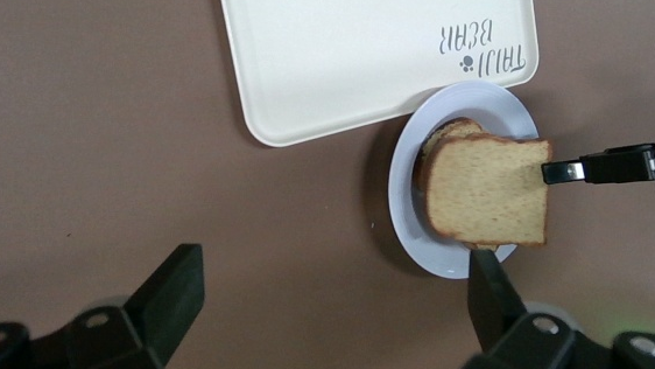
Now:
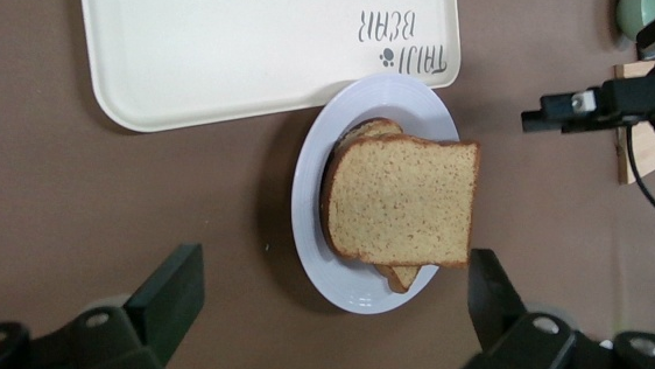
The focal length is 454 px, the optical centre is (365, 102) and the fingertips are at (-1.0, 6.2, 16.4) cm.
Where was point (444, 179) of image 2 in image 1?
[522, 171]
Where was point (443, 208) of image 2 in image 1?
[522, 196]
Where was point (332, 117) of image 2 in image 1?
[420, 121]
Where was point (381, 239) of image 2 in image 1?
[471, 222]
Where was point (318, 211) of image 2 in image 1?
[412, 197]
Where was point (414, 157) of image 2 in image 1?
[495, 152]
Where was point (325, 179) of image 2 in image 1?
[420, 171]
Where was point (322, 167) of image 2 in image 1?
[412, 162]
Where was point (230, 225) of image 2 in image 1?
[343, 209]
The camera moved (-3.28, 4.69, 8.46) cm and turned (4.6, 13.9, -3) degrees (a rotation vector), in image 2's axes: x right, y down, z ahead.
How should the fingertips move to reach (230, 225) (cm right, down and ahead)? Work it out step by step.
In image 1: (343, 209)
Lens distortion: small
Corrected for the turn = (343, 209) rotated by (-4.6, -13.9, 3) degrees = (220, 250)
Parallax in y = 250 - 225 = 25 px
Pixels from centre = 250 - 102 = 148 px
Depth = (focal length · move down - pixels from centre · move ahead) / parallax = (454 · 4.69 - 148 · 8.46) / 25 = (2129.26 - 1252.08) / 25 = 877.18 / 25 = 35.1 cm
Right of the camera ≈ -10.5 cm
Down from the camera ≈ 9.7 cm
From the fingertips = (right, down, depth) - fingertips = (-10.5, 9.7, 35.1) - (-1.0, 6.2, 16.4) = (-9.5, 3.5, 18.7) cm
Would the fingertips close on that exact spot? no
